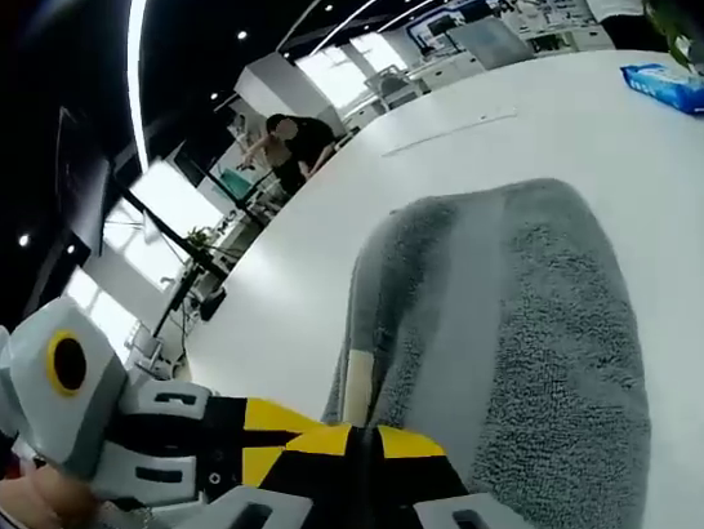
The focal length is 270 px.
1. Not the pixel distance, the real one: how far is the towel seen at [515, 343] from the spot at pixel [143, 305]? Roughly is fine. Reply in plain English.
Estimated: 4.1 m.
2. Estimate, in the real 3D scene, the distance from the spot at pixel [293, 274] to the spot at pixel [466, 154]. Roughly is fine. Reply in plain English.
I'd say 0.3 m.
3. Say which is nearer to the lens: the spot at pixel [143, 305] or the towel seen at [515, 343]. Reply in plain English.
The towel seen at [515, 343].
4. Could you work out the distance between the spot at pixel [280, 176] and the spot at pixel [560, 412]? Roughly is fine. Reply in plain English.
They're about 2.3 m apart.
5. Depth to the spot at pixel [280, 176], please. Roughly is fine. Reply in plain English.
Estimated at 2.1 m.
